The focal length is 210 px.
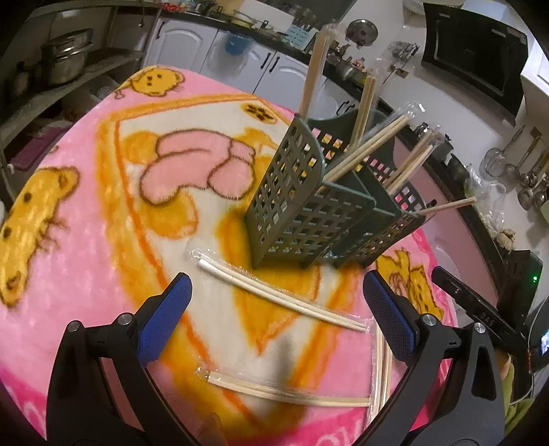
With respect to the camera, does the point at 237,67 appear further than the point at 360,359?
Yes

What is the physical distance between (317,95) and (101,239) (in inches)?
61.17

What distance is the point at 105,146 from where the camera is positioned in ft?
0.605

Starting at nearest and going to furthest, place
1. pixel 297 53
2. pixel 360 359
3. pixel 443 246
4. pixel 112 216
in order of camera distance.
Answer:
pixel 112 216
pixel 360 359
pixel 443 246
pixel 297 53

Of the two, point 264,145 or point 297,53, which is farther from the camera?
point 297,53

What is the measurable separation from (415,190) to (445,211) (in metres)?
0.439

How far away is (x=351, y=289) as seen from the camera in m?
0.236

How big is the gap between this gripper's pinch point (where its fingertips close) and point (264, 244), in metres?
0.053

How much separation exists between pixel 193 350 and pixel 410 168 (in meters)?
0.298

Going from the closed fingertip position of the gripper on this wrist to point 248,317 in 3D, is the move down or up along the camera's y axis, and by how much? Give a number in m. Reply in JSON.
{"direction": "down", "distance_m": 0.047}

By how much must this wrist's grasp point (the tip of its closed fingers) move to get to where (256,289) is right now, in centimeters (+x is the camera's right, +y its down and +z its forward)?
(-1.5, 2.6, 4.6)

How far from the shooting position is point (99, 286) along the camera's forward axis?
0.367ft

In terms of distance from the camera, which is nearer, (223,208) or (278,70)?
(223,208)

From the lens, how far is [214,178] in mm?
240

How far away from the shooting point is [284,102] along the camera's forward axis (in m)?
1.366

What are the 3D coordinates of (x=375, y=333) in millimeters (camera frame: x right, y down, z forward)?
(122, 138, 207)

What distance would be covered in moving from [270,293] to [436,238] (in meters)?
0.595

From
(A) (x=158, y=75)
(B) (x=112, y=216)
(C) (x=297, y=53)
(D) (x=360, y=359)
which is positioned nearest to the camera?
(B) (x=112, y=216)

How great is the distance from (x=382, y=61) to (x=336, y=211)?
2.191m

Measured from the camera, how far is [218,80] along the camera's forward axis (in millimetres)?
1175

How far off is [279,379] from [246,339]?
45mm

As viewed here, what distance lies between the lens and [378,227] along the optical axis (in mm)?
195

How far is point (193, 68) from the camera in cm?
106.5

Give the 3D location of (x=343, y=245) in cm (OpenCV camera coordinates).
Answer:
(7.6, 3.0, 22.3)

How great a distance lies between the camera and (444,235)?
48.1 centimetres

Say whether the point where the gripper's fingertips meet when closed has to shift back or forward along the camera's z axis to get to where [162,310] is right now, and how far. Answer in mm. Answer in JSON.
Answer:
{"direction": "back", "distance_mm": 52}

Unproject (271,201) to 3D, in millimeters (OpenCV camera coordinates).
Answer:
(-2, -15, 180)
